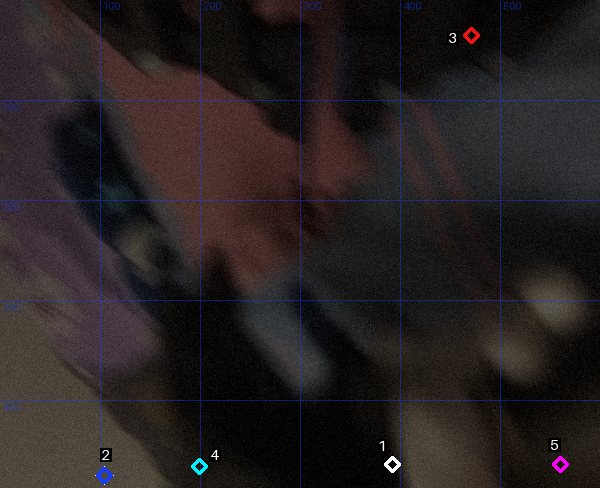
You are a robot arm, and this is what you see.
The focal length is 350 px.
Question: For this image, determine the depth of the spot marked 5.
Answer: 49 mm

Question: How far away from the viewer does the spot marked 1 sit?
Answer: 80 mm

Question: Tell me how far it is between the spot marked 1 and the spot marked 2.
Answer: 1487 mm

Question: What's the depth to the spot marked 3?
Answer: 61 mm

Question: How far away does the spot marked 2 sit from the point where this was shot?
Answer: 991 mm

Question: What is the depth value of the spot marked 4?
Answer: 82 mm

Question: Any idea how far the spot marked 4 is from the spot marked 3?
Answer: 131 mm

